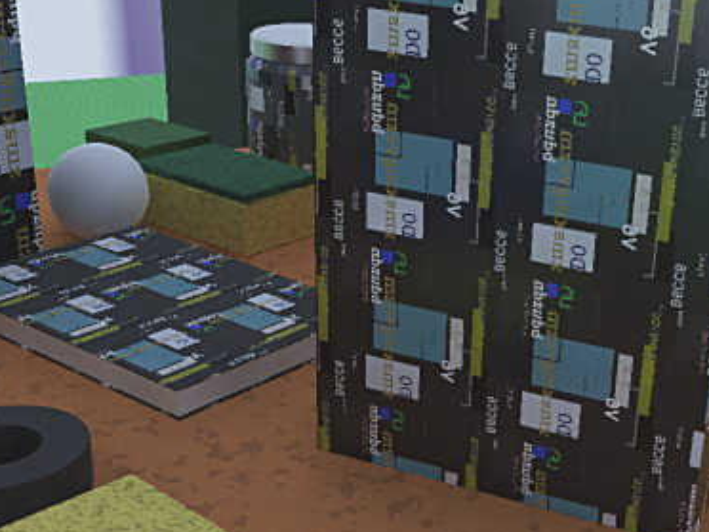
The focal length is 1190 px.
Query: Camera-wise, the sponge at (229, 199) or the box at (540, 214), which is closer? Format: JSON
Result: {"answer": "box"}
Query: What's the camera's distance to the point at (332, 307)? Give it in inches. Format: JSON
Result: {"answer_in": 18.7}
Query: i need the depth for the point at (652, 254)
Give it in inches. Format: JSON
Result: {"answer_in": 15.8}
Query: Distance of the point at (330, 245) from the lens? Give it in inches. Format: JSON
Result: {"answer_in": 18.4}
